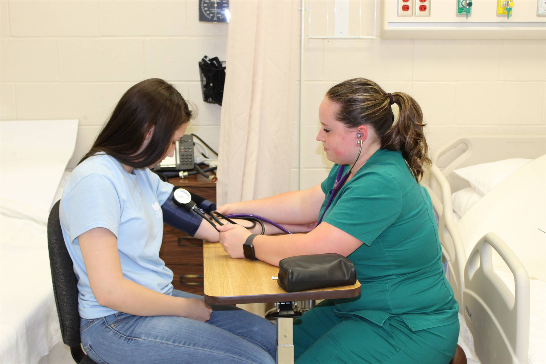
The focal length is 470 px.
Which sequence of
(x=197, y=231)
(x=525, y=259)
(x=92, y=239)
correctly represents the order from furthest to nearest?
(x=525, y=259) → (x=197, y=231) → (x=92, y=239)

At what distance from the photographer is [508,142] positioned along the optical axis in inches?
98.3

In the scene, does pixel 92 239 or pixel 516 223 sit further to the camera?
pixel 516 223

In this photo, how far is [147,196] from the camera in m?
1.38

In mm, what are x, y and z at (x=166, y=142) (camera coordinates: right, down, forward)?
(-288, -106, 1271)

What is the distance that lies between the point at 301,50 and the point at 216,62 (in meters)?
0.45

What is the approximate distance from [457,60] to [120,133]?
1976 mm

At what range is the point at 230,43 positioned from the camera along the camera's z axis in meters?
2.17

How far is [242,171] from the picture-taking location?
215 centimetres

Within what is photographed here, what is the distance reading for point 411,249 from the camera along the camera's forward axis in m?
1.25

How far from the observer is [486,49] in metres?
2.53

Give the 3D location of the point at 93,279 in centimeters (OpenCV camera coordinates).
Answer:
(-43, 23, 112)

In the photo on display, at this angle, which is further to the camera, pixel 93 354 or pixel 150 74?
pixel 150 74

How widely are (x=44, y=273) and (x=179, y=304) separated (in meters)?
0.76

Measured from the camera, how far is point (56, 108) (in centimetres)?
260

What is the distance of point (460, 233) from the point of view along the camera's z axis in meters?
1.99

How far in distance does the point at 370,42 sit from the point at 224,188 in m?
1.13

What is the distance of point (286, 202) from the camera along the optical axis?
1.71 metres

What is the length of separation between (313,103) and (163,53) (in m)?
0.86

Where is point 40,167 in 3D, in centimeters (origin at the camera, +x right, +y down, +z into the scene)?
(-119, -7, 241)

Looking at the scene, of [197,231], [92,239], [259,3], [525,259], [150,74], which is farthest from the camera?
[150,74]

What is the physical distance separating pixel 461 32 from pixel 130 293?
2125 mm

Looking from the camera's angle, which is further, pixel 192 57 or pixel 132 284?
pixel 192 57
